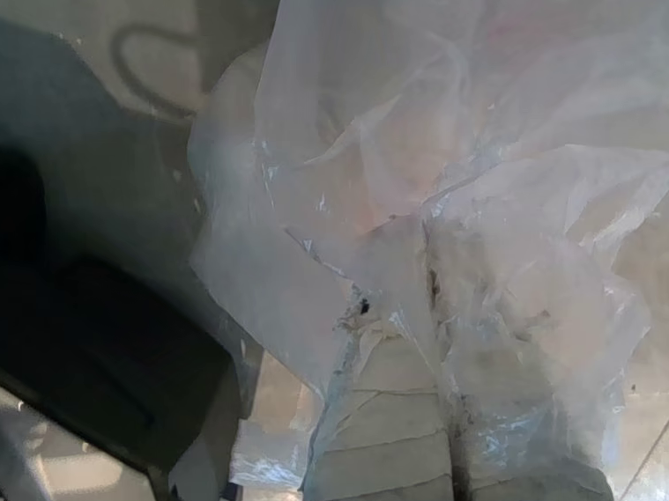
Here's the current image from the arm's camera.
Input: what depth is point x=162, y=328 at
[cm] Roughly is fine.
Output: Roughly 52 centimetres from the viewpoint.
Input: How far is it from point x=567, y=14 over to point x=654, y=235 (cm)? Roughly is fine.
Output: My estimate is 31 centimetres.
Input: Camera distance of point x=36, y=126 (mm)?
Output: The depth is 524 millimetres.
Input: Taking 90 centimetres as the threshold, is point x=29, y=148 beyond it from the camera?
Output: no
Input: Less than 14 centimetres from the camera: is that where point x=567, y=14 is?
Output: no
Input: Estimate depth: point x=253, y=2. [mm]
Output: Point x=253, y=2 sits about 443 millimetres away.
